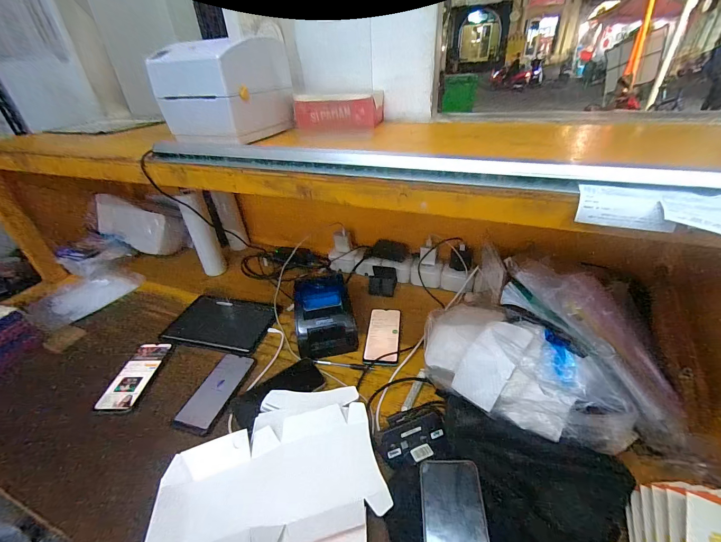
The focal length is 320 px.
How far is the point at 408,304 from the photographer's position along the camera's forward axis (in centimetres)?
80.0

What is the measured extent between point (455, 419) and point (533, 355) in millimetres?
150

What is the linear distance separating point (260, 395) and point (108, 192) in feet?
2.850

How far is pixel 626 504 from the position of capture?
400 millimetres

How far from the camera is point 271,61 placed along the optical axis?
0.596 meters

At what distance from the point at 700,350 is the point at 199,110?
0.888 m

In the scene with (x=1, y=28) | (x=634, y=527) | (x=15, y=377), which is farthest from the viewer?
(x=1, y=28)

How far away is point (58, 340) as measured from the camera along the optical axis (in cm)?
72.9

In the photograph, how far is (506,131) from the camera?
1.779 feet

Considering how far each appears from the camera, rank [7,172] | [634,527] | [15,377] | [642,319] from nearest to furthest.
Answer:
[634,527] < [642,319] < [15,377] < [7,172]

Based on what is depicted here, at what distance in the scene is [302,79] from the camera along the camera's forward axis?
757mm

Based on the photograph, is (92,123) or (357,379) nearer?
(357,379)

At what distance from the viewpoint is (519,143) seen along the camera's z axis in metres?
0.506

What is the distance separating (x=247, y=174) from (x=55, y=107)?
114.1 cm

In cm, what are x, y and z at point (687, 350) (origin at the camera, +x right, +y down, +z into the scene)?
(49.9, 12.1, 48.6)

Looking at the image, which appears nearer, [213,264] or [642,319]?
[642,319]

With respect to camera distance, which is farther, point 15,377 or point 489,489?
point 15,377

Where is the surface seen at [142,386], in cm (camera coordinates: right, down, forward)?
(-43.1, 22.8, 62.8)

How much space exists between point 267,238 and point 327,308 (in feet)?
1.645

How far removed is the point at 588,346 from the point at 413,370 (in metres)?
0.299

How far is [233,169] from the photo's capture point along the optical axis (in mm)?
480

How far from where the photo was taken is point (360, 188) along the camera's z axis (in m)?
0.417

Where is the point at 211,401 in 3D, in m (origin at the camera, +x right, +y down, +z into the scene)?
(-0.276, 0.241, 0.589)
